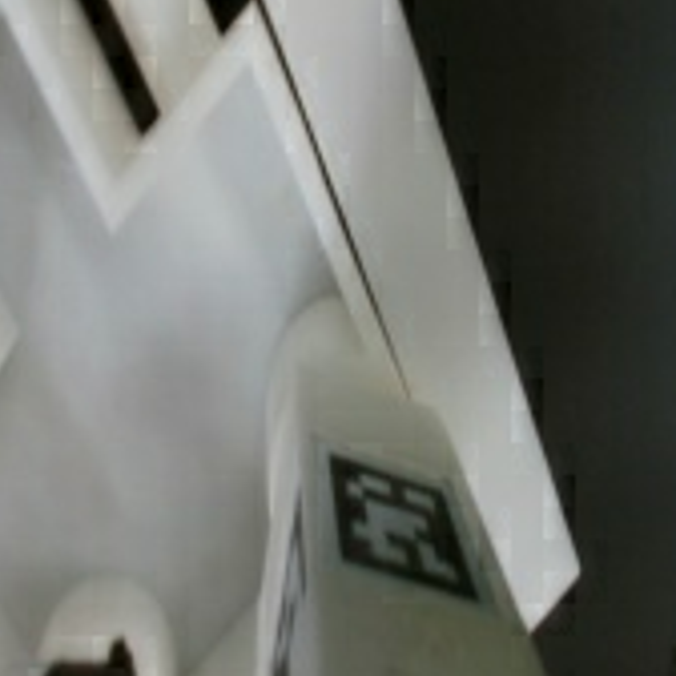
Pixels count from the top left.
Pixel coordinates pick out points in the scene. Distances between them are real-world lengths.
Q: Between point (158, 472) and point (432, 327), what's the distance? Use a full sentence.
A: Point (158, 472) and point (432, 327) sit about 2.8 inches from each other.
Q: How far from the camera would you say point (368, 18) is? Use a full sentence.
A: Along the camera's viewing axis, point (368, 18) is 4.6 inches out.
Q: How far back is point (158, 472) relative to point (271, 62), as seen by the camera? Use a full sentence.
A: The camera's distance to point (158, 472) is greater than its distance to point (271, 62) by 1.5 inches.
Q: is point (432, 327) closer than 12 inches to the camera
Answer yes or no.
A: Yes
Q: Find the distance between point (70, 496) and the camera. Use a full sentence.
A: As far as I can tell, point (70, 496) is 6.1 inches from the camera.
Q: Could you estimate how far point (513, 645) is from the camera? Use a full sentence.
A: The camera sees point (513, 645) at a depth of 3.3 inches.
